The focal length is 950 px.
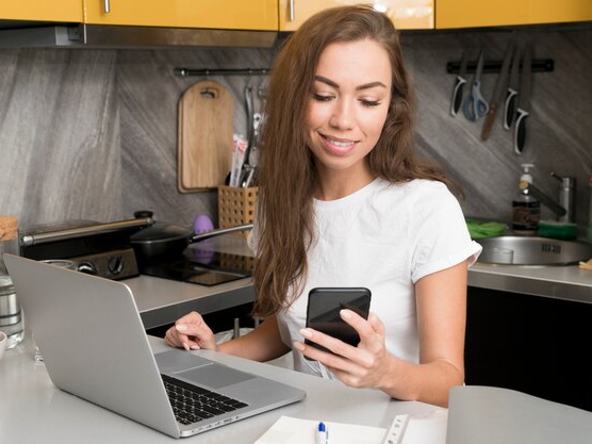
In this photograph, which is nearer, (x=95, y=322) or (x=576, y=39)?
(x=95, y=322)

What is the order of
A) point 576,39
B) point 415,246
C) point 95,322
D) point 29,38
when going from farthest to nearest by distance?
1. point 576,39
2. point 29,38
3. point 415,246
4. point 95,322

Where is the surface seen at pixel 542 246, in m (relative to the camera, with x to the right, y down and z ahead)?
(0.74, 0.07, 2.83)

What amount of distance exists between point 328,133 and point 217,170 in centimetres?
146

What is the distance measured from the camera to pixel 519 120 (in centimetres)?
297

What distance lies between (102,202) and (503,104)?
1289mm

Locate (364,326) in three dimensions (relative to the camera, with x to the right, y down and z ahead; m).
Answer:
(0.09, 0.14, 1.23)

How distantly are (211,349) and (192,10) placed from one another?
1.13 meters

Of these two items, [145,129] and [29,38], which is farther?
[145,129]

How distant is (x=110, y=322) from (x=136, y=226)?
1.24 meters

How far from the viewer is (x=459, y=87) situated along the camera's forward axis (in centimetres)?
309

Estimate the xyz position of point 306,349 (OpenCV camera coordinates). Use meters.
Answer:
(0.01, 0.17, 1.24)

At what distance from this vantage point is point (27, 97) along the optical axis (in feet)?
8.44

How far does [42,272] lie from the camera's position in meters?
1.36

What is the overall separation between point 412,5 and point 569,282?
92cm

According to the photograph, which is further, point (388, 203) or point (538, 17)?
point (538, 17)

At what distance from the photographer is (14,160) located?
2.56 m

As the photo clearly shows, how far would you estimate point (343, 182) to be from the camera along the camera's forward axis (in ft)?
5.80

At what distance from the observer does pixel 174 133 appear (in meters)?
2.94

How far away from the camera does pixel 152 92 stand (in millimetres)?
2880

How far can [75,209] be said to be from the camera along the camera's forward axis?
2.72 metres

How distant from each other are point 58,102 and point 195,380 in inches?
56.0

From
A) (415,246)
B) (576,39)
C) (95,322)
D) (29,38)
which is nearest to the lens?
(95,322)
